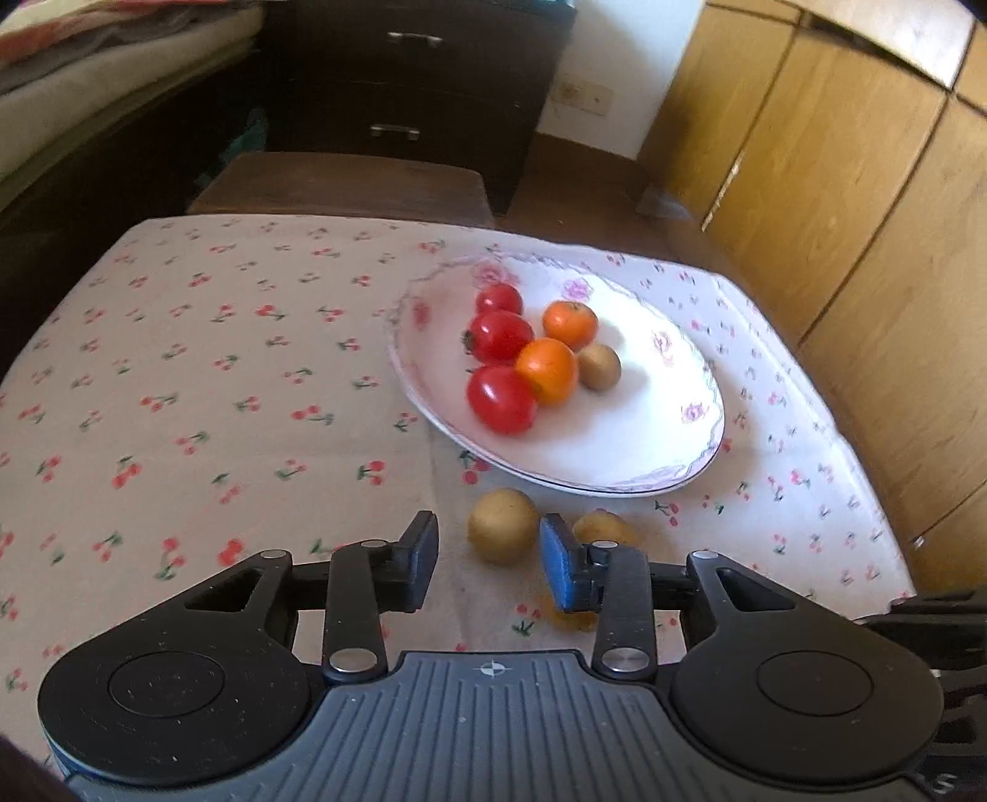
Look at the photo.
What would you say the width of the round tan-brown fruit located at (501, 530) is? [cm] Around 2.9 cm
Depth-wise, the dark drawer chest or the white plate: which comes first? The white plate
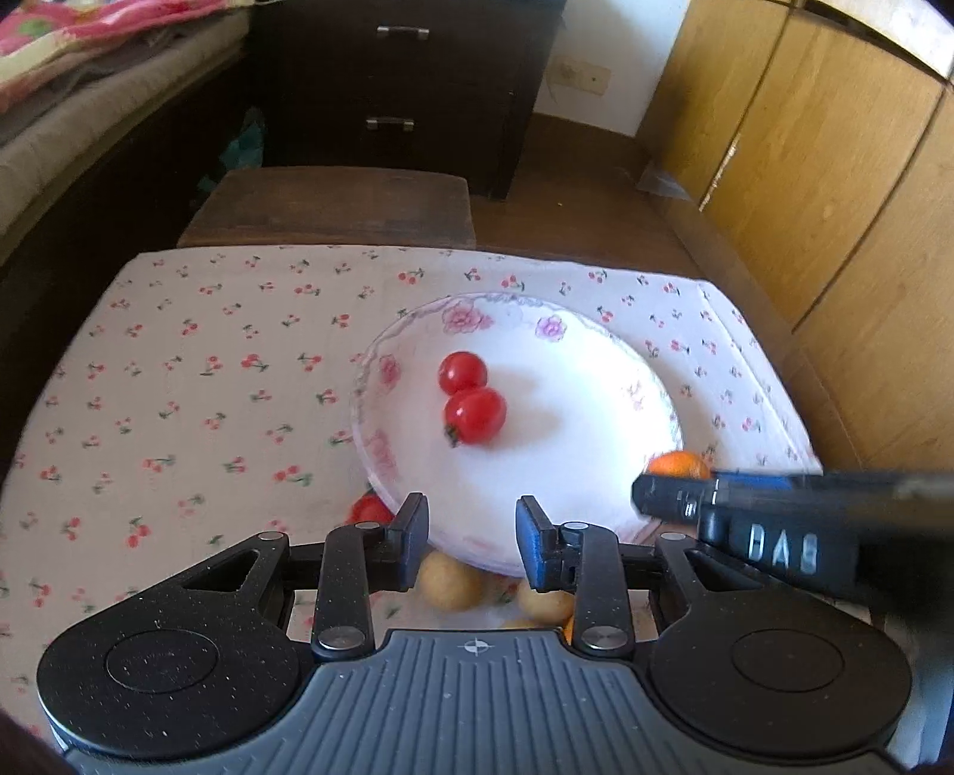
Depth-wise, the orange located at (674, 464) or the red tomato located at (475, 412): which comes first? The orange
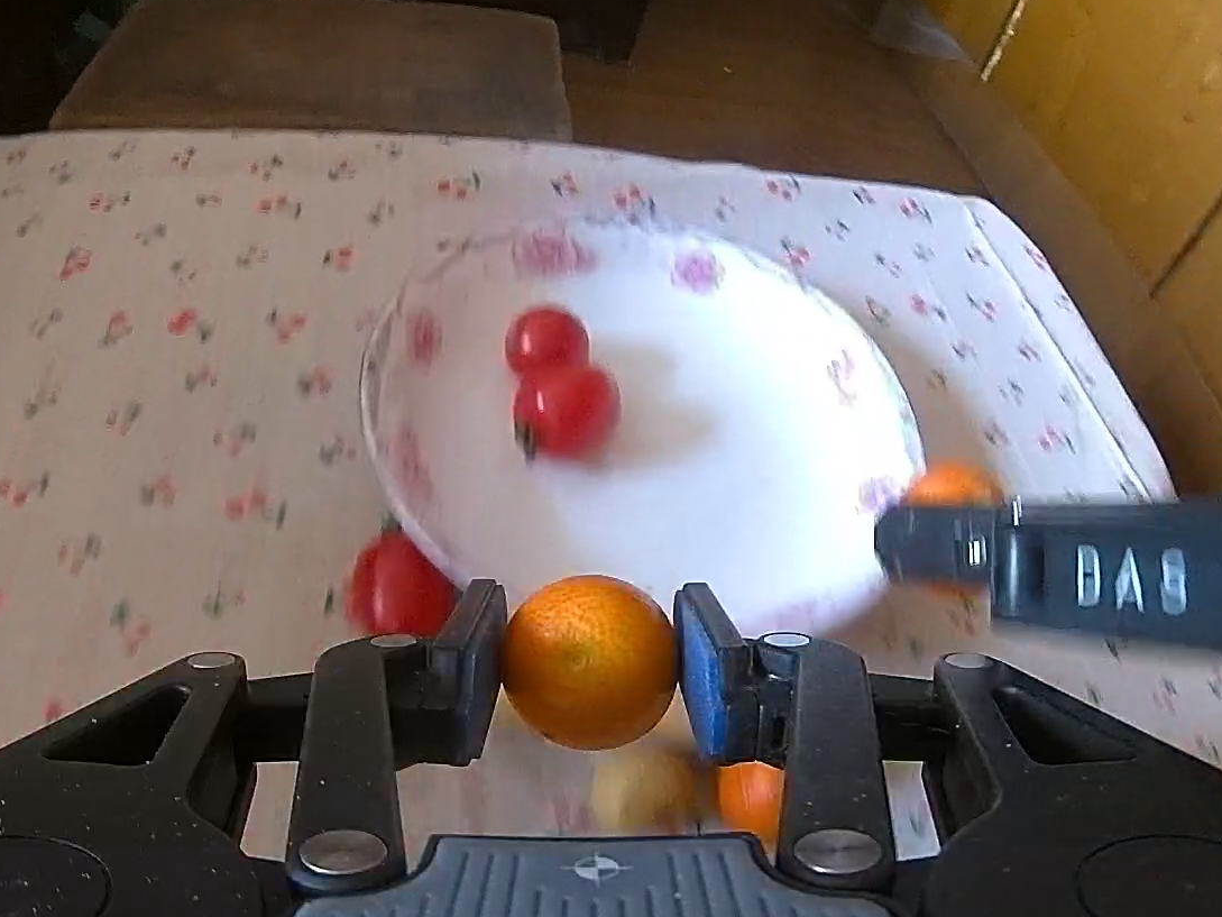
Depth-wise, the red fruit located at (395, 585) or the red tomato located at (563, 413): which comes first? The red fruit
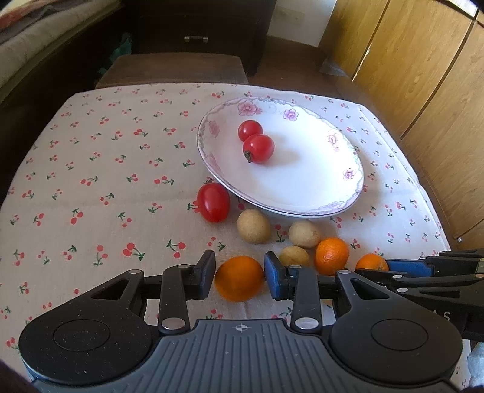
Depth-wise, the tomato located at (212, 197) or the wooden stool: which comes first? The tomato
